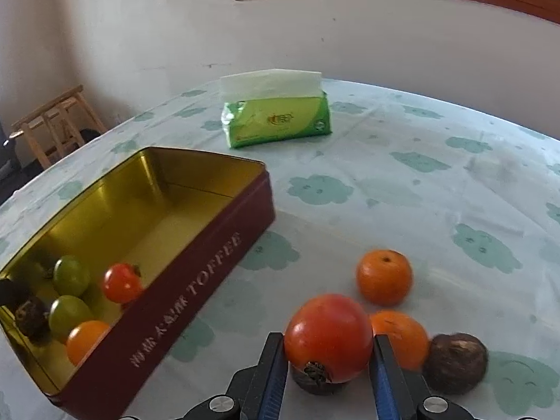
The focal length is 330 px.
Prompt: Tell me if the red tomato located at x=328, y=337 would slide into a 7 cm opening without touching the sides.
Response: Yes

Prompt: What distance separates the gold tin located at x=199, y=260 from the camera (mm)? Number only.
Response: 201

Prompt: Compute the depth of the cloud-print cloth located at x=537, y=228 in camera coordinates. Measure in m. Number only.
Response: 0.270

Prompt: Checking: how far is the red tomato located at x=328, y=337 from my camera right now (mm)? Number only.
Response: 103

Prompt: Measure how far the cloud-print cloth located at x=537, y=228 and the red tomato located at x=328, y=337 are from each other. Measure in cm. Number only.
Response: 27.0

